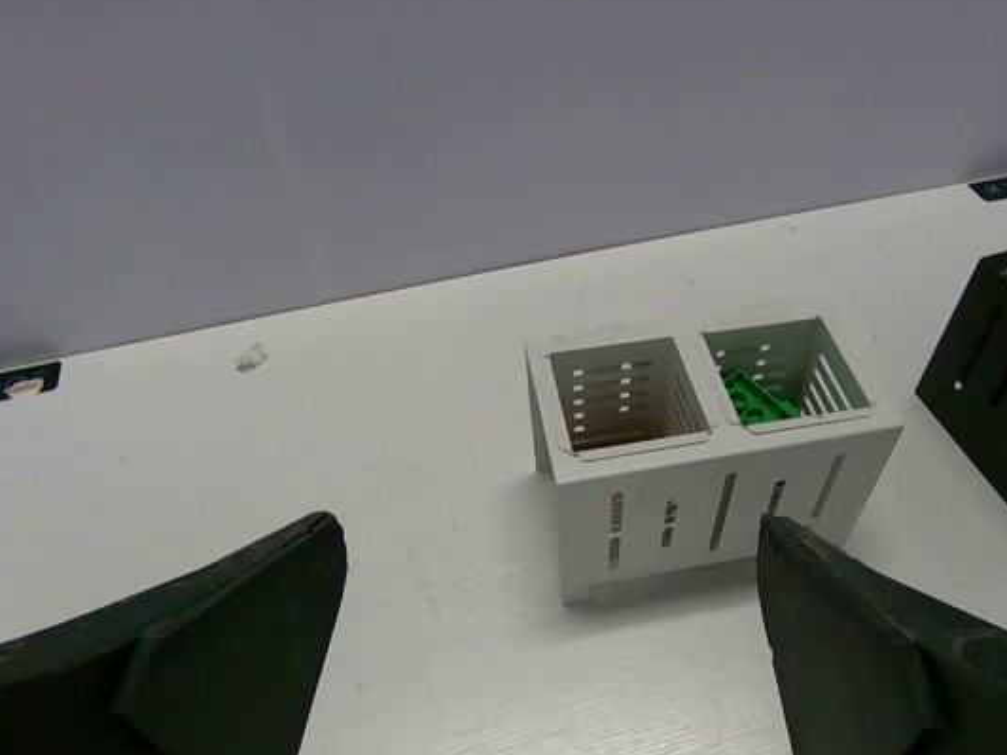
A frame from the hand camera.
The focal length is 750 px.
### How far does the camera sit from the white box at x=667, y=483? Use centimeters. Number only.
38.9

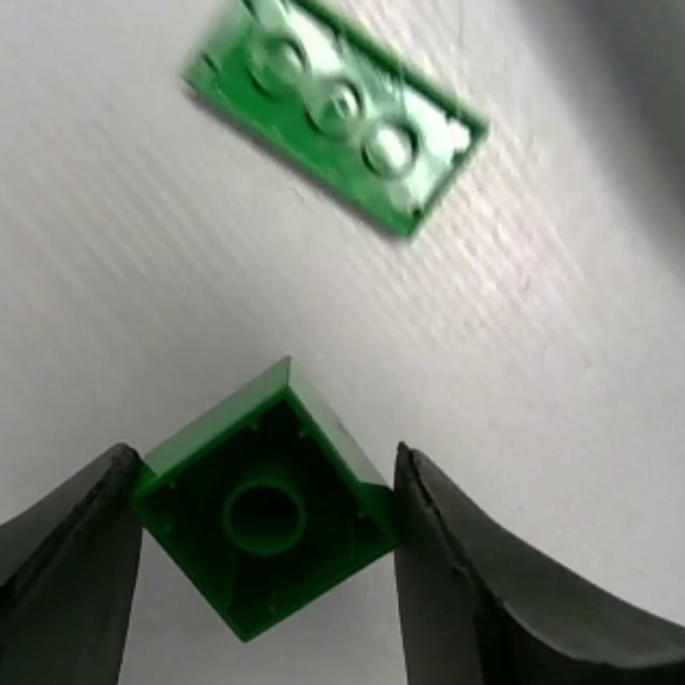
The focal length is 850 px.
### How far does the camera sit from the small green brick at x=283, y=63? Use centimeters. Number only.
19.3

